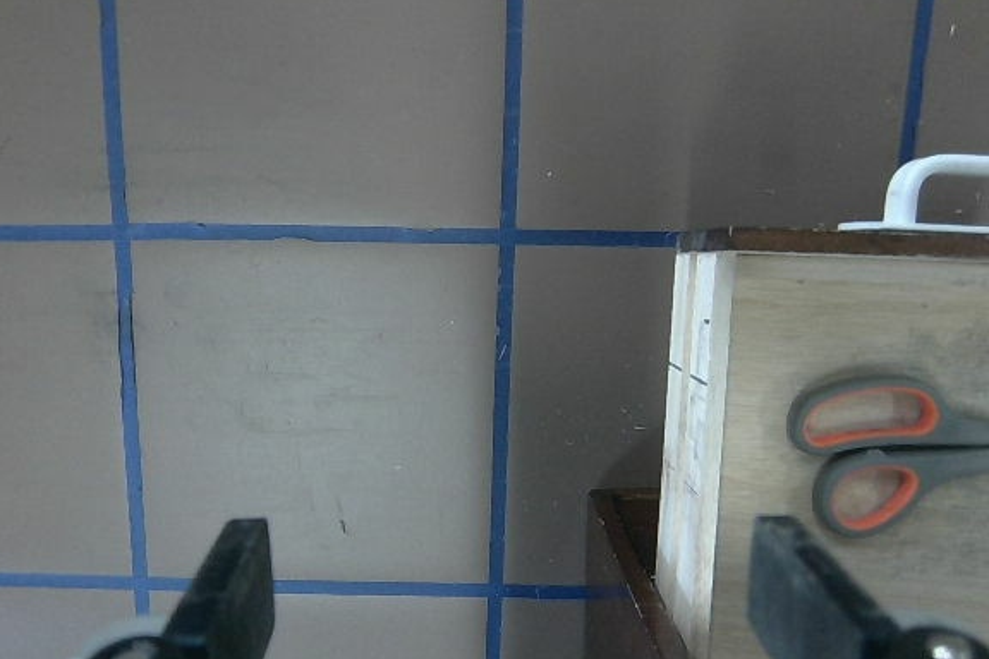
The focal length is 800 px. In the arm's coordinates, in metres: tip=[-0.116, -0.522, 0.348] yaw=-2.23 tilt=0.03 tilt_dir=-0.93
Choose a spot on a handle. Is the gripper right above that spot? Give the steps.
Handle: at (904, 194)
Going straight down, the gripper lands at: (479, 297)
Offset right in the picture ≈ 0.227 m
Offset up in the picture ≈ 0.060 m
Picture right, in the arm's axes = (cos(yaw), sin(yaw)) = (cos(-2.23), sin(-2.23)) = (-0.612, -0.790)
Picture up, in the arm's axes = (-sin(yaw), cos(yaw)) = (0.790, -0.612)
Move = offset right * picture right + offset up * picture up = 0.227 * (-0.612, -0.790) + 0.060 * (0.790, -0.612) = (-0.092, -0.216) m
Goal = tip + move = (-0.116, -0.522) + (-0.092, -0.216) = (-0.208, -0.738) m
Distance to move = sqrt((-0.092)^2 + (-0.216)^2) = 0.235 m
Lined up (within 0.02 m)? 0.235 >= 0.02, so no
